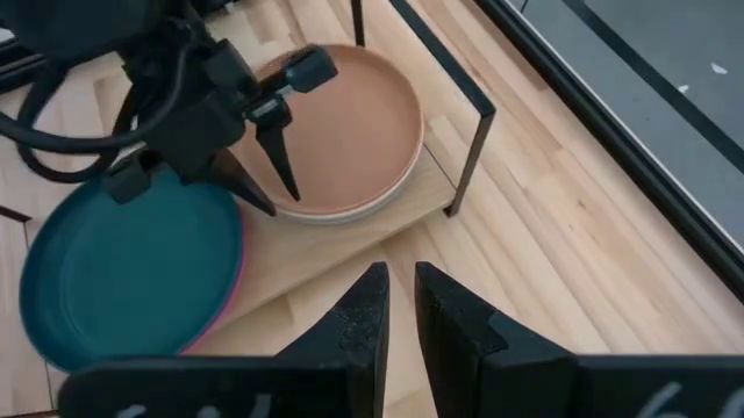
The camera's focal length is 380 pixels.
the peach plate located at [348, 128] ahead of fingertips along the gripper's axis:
28.4 centimetres.
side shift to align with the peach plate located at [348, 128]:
Left by 3.3 centimetres.
